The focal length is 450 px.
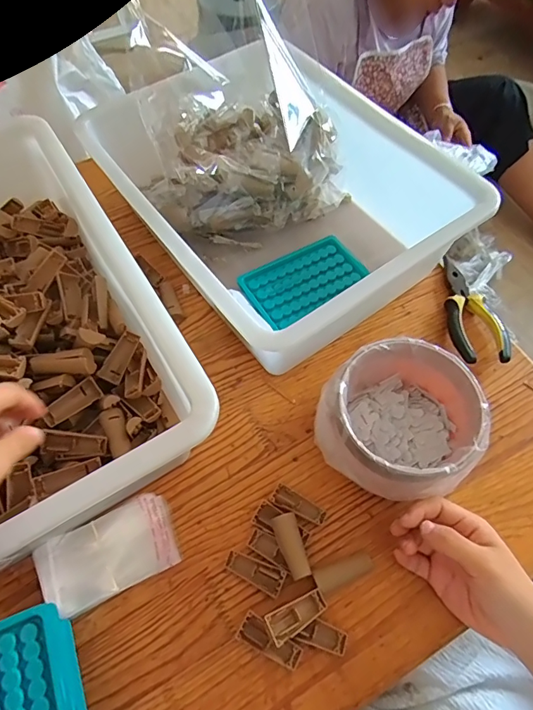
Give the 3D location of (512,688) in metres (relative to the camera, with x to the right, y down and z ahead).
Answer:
(0.200, 0.271, 0.365)

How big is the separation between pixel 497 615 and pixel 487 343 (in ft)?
0.849

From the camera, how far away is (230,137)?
48.9 centimetres

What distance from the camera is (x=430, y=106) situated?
109.1 cm

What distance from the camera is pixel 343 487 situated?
16.01 inches

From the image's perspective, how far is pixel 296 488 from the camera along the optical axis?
41.0 cm

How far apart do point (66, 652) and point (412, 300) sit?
1.473 ft

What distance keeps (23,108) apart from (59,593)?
0.959m

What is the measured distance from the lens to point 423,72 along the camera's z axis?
1.049 m

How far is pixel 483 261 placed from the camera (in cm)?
109.7

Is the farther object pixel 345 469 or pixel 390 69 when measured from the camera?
pixel 390 69

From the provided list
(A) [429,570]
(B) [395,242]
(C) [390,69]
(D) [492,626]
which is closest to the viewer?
(D) [492,626]

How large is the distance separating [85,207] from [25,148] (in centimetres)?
14.9

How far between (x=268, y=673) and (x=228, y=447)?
17.9 cm

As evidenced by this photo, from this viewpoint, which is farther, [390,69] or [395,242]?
[390,69]

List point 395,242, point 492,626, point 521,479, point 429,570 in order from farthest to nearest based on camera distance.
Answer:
point 395,242 > point 521,479 > point 429,570 > point 492,626

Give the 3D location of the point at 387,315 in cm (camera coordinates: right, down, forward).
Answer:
(13.3, -4.3, 49.4)

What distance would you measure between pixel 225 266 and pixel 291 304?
103mm

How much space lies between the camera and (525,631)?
0.310 meters

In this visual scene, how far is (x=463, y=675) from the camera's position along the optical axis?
1.187ft

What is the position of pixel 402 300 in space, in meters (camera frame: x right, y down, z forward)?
(0.151, -0.060, 0.498)

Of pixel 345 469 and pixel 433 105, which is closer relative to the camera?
pixel 345 469

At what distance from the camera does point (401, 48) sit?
38.41 inches
